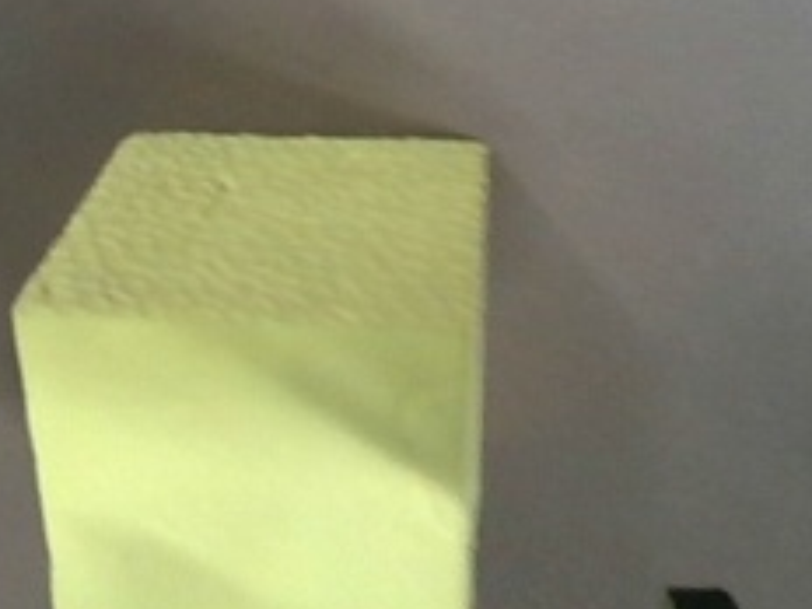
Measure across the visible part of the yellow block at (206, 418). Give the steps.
Real size ~ 5.9 cm
Edges: (27, 415), (482, 424)
Apparent size = sqrt((482 - 27)**2 + (424 - 415)**2) = 455 px
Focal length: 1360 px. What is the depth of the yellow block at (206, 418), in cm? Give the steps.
Depth = focal length * real size / apparent size = 1360 * 5.9 / 455 = 17.6 cm
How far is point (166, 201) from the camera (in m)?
0.201
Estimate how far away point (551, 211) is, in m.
0.225
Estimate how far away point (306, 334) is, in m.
0.170
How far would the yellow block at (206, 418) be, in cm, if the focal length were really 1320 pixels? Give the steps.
Depth = focal length * real size / apparent size = 1320 * 5.9 / 455 = 17.1 cm
